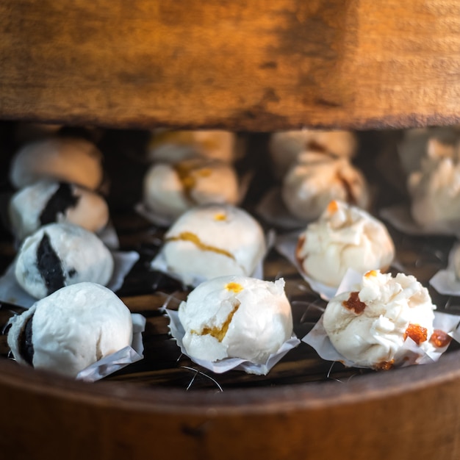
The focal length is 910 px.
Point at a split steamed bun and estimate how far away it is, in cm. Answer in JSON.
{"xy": [70, 329], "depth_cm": 52.7}
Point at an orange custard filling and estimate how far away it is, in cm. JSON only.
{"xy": [198, 243], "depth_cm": 62.3}
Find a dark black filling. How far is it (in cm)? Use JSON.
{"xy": [49, 265], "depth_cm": 59.1}
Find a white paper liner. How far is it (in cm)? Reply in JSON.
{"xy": [229, 361], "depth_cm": 53.8}
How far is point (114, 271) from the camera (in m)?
0.632
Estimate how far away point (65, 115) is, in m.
0.554
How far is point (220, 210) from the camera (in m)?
0.643
